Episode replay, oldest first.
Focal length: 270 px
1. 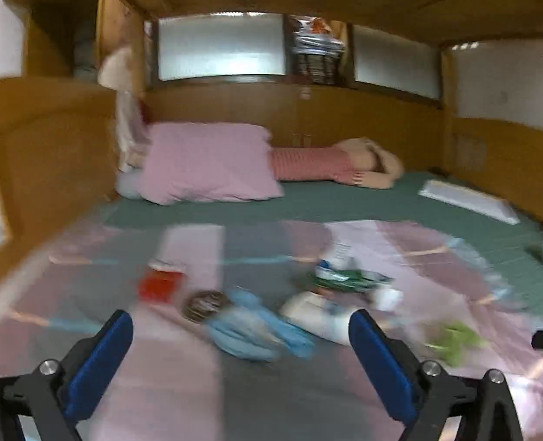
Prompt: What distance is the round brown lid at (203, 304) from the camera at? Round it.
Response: ~39 cm

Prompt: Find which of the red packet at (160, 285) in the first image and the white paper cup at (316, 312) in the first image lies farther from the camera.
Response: the red packet

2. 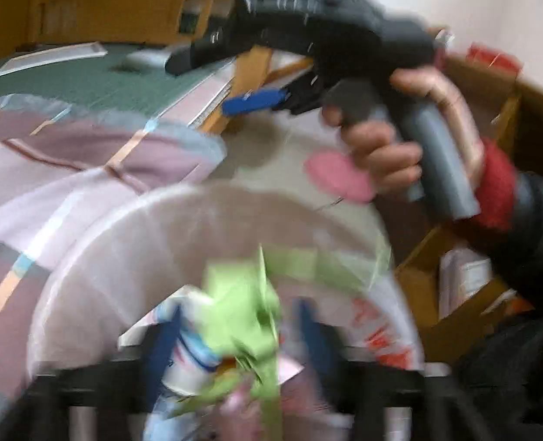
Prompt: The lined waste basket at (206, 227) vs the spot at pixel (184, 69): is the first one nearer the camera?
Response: nope

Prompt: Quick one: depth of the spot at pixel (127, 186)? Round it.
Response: ~29 cm

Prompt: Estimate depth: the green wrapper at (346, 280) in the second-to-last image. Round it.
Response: ~39 cm

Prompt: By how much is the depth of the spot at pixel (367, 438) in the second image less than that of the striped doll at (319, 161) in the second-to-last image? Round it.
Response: 109 cm

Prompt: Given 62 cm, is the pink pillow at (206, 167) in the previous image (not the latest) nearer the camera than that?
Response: nope

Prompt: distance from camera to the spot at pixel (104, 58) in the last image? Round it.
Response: ~74 cm

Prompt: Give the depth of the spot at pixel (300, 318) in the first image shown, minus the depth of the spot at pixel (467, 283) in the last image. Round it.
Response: -52 cm

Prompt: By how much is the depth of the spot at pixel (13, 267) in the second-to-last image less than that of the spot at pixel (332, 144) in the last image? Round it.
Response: 118 cm

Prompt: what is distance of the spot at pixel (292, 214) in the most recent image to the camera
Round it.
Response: ~25 cm

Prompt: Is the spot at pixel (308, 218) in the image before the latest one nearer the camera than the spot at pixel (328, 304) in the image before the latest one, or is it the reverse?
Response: the spot at pixel (328, 304) in the image before the latest one

